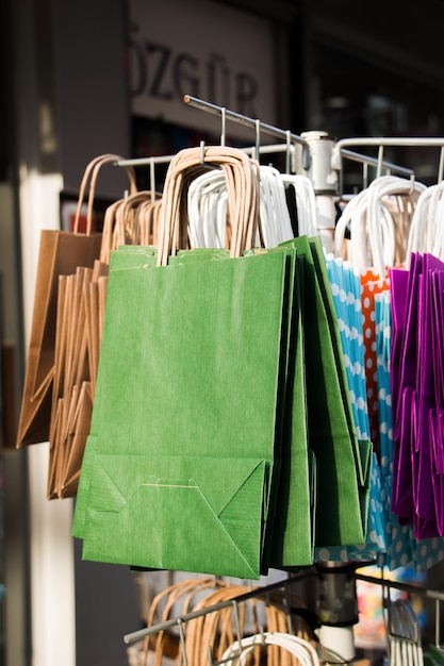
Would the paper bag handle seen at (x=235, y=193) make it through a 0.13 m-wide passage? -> Yes
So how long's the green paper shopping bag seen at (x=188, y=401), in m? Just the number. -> 0.314
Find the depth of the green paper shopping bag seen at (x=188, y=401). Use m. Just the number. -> 1.035
